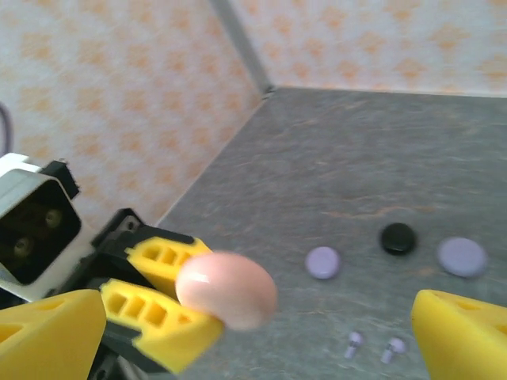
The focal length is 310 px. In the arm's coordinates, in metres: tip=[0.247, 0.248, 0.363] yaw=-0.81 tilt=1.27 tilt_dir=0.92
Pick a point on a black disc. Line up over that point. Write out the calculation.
Black disc: pixel (398, 238)
Spot straight below the gripper: below the picture
Gap right in the picture ~ 0.054 m
Gap up in the picture ~ 0.208 m
Picture right, in the arm's axes = (cos(yaw), sin(yaw)) = (cos(-0.81), sin(-0.81)) = (0.689, -0.724)
Picture up, in the arm's axes = (-sin(yaw), cos(yaw)) = (0.724, 0.689)
Move = gap right * picture right + gap up * picture up = 0.054 * (0.689, -0.724) + 0.208 * (0.724, 0.689) = (0.188, 0.104) m
Target = tip + move = (0.247, 0.248) + (0.188, 0.104) = (0.435, 0.352) m
Length of the move = sqrt(0.188**2 + 0.104**2) = 0.215 m
Lined up to begin with (within 0.02 m)? 0.215 >= 0.02, so no
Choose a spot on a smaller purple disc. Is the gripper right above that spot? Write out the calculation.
Smaller purple disc: pixel (323, 262)
Spot straight below the gripper: below the picture
Gap right in the picture ~ -0.055 m
Gap up in the picture ~ 0.200 m
Picture right, in the arm's axes = (cos(yaw), sin(yaw)) = (cos(-0.81), sin(-0.81)) = (0.689, -0.724)
Picture up, in the arm's axes = (-sin(yaw), cos(yaw)) = (0.724, 0.689)
Move = gap right * picture right + gap up * picture up = -0.055 * (0.689, -0.724) + 0.200 * (0.724, 0.689) = (0.107, 0.178) m
Target = tip + move = (0.247, 0.248) + (0.107, 0.178) = (0.354, 0.426) m
Length of the move = sqrt(0.107**2 + 0.178**2) = 0.208 m
Lined up (within 0.02 m)? 0.208 >= 0.02, so no
